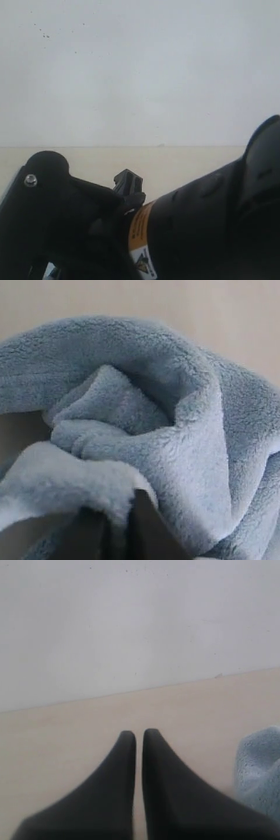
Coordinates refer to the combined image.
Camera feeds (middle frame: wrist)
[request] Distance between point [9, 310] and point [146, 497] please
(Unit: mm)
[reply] 292 mm.
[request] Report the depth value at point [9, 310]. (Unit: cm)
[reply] 36.2 cm.
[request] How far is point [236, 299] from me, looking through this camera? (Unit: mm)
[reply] 447 mm.
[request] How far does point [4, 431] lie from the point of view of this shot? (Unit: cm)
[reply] 32.8 cm.
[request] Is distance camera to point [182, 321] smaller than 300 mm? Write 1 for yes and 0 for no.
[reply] 0
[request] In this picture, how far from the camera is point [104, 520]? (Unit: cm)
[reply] 10.0 cm.
